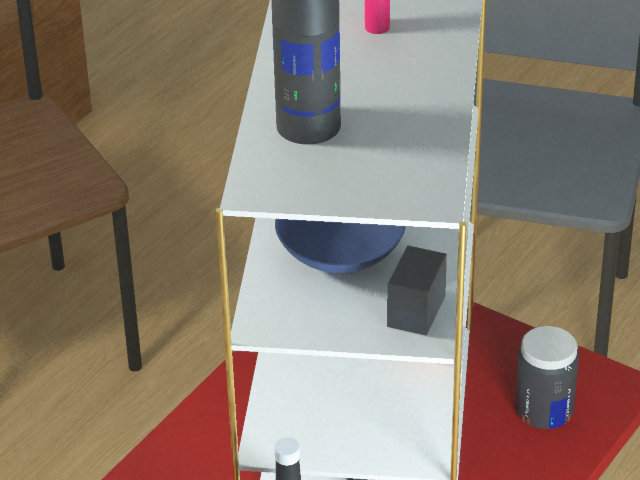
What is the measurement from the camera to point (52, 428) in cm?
394.6

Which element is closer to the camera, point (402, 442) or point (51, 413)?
point (402, 442)

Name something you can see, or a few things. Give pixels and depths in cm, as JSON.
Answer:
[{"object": "block", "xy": [416, 290], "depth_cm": 228.2}]

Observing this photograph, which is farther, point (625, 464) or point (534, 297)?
point (534, 297)

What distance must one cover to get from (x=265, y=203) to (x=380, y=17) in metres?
0.365

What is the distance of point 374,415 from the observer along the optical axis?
251.0 cm

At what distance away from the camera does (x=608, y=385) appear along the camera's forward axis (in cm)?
284.9

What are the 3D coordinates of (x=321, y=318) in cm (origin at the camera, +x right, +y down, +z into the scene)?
(0.2, 9.4, 234.9)

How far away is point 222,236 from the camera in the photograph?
7.236 ft

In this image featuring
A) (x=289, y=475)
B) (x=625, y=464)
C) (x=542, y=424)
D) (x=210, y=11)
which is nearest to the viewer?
(x=289, y=475)

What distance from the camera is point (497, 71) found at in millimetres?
4888

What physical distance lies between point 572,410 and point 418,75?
0.643 meters

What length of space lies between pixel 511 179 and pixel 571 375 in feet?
3.664

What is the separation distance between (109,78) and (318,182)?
2.744 meters

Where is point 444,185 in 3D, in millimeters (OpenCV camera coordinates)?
(140, -61, 2213)

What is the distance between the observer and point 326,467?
2441mm

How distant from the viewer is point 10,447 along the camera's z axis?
3.907 m

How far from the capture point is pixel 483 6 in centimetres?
257.2
